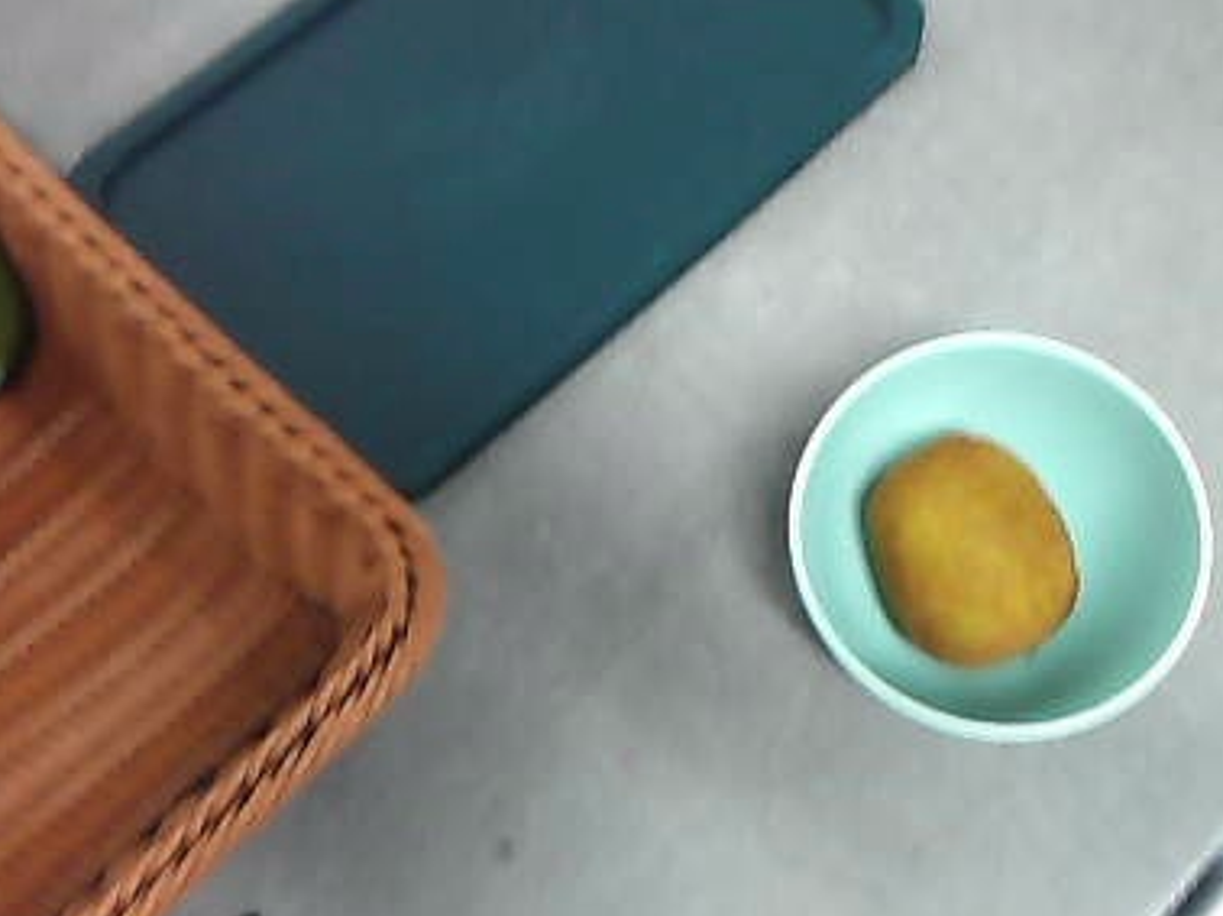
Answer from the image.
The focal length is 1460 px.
the fruit width, estimated: 5.7 centimeters.
the fruit camera range: 42.2 centimeters.
the fruit at (965, 548) distance from the bowl at (1150, 483): 6.1 centimeters.
the bowl distance from viewpoint: 43.5 centimeters.
